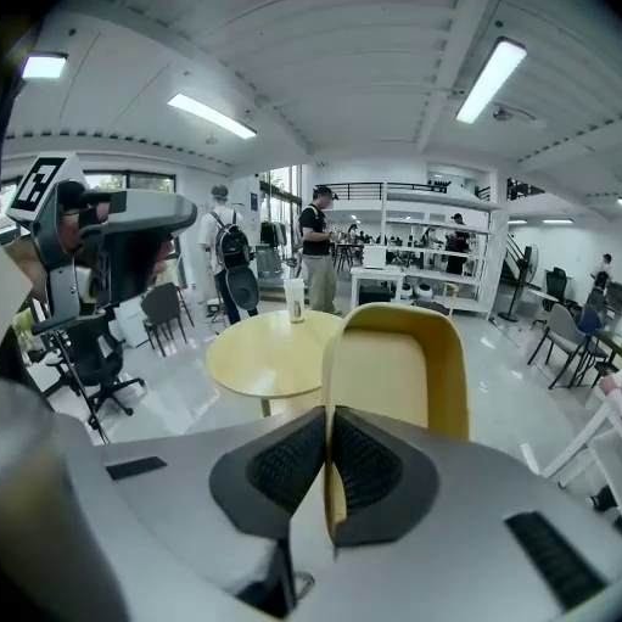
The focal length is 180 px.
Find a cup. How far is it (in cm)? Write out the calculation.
Location: (292, 285)
Edges: (293, 279), (293, 321)
Span in the image = 321 - 279 = 42 px
True span ≈ 19.3 cm
Distance = focal length × true span / span in the image = 180 × 19.3 / 42 = 82.7 cm
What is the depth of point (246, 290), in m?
1.744
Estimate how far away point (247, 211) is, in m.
3.962
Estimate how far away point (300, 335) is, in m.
0.743
